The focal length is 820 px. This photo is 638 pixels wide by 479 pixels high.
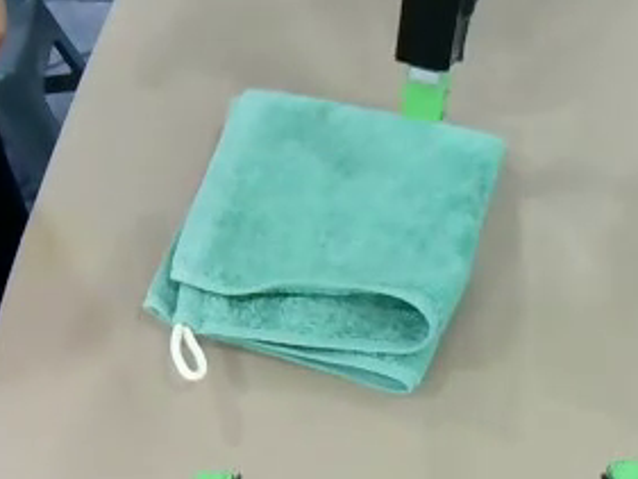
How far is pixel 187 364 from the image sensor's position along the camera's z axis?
471mm

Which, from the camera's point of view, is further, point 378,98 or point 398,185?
point 378,98

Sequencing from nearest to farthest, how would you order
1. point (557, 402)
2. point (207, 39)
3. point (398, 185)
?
point (557, 402)
point (398, 185)
point (207, 39)

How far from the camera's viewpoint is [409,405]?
0.445 metres

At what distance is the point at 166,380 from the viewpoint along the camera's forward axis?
0.469 meters

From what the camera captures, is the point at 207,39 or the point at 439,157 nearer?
the point at 439,157

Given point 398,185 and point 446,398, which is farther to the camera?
point 398,185

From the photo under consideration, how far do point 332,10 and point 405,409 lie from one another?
0.319m

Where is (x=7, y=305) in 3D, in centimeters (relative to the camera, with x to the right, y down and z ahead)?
(-20.3, 4.0, 50.9)

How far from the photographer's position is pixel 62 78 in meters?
1.672

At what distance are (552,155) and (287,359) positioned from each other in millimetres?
217

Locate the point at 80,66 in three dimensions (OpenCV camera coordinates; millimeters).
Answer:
(-476, -341, 1569)

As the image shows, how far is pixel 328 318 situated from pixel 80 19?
172.0cm

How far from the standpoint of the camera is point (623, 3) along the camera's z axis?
0.589 m

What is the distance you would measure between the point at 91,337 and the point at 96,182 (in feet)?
0.381

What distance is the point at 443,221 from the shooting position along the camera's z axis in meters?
0.492

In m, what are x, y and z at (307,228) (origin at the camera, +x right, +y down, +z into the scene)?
(-0.007, -0.007, 0.503)

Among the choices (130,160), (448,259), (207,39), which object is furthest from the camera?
(207,39)

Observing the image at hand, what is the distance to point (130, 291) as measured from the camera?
50.2 cm

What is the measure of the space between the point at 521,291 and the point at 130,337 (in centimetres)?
23.4

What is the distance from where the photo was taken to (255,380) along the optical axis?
463 millimetres

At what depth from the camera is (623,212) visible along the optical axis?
1.614 feet

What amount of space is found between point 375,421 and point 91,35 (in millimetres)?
1708
